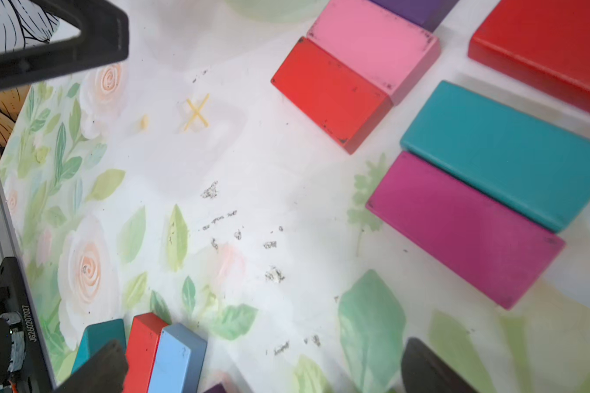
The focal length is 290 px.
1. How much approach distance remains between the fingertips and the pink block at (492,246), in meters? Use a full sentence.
Measured along the approach axis, the fingertips are short of the pink block at (492,246) by 0.025 m.
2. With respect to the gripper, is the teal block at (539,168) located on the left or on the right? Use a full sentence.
Relative to the end effector, the teal block at (539,168) falls on the right.
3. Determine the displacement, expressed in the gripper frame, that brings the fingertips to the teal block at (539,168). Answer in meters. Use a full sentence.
The gripper should go 0.096 m right, 0.047 m up and 0.032 m forward.
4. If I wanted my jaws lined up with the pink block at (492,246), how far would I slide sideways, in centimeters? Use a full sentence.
The side-to-side move that centers the gripper on the pink block at (492,246) is 8.4 cm right.
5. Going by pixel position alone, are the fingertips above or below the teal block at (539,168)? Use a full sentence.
In the 2D image, the fingertips are below the teal block at (539,168).
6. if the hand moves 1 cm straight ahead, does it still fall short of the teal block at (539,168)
yep
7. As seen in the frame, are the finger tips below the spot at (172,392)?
Nope.
